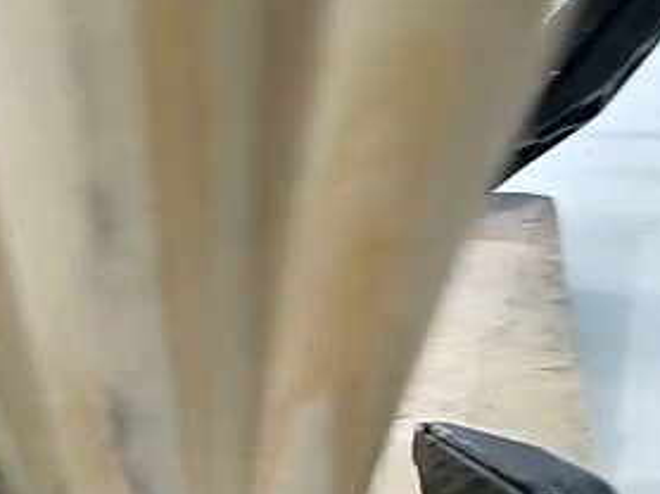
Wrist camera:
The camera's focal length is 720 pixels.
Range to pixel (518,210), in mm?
206 mm.

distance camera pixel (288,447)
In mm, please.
65 mm.

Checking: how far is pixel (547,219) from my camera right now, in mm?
199 mm.

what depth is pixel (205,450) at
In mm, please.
66 mm.

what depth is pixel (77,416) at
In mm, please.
65 mm.

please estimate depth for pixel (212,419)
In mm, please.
64 mm.

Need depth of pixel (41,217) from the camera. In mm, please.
55 mm.

